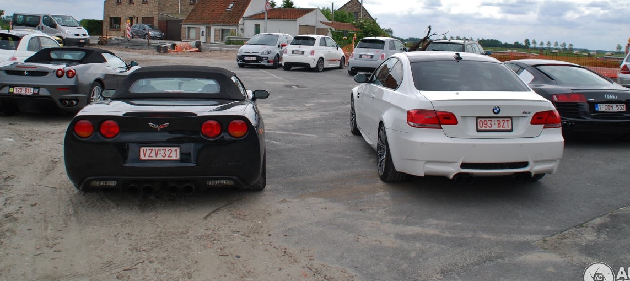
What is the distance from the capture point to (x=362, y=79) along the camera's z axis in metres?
7.49

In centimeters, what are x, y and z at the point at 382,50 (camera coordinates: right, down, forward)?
(255, -339, 2041)

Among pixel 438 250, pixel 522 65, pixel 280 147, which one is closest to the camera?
pixel 438 250

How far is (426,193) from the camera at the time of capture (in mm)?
5660

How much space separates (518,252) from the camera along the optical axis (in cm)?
412

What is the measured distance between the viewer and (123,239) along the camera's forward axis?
4.21 meters

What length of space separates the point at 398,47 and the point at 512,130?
662 inches

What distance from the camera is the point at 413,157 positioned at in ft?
17.1

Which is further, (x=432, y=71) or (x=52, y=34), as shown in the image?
(x=52, y=34)

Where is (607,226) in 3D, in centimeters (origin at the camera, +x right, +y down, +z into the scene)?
(255, 75, 475)

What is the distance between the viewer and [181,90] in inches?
223

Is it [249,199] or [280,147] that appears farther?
[280,147]

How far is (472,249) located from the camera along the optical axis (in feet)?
13.6

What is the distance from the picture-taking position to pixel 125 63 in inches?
448

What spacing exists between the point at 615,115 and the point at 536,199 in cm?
341

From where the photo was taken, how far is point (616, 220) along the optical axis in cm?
491

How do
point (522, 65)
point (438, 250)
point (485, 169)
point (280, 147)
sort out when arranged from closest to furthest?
1. point (438, 250)
2. point (485, 169)
3. point (280, 147)
4. point (522, 65)

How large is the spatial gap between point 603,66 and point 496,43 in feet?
83.8

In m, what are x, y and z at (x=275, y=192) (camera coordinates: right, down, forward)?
(-0.40, 0.53, 5.58)

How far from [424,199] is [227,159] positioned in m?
2.05

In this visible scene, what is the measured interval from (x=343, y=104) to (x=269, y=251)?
8.89 metres

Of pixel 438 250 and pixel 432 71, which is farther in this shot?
pixel 432 71

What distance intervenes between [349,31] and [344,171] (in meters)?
53.6
